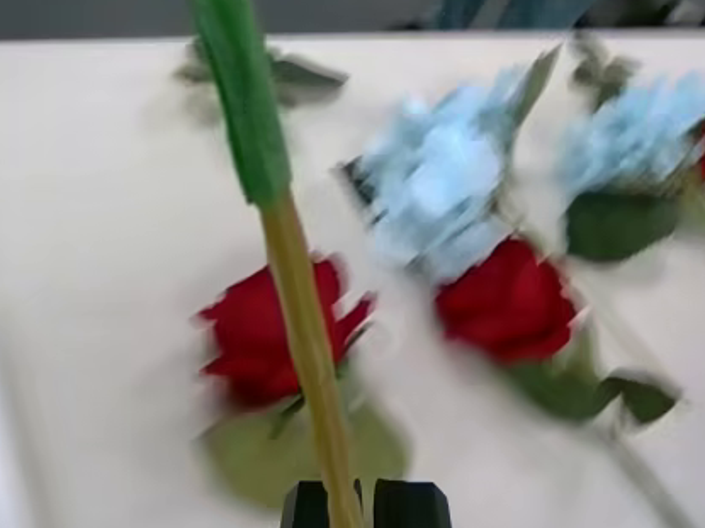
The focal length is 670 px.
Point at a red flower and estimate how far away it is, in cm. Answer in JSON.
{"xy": [512, 306], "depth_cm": 37.8}
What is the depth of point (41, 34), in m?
1.415
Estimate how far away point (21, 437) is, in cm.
28.9
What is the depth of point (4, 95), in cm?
40.2
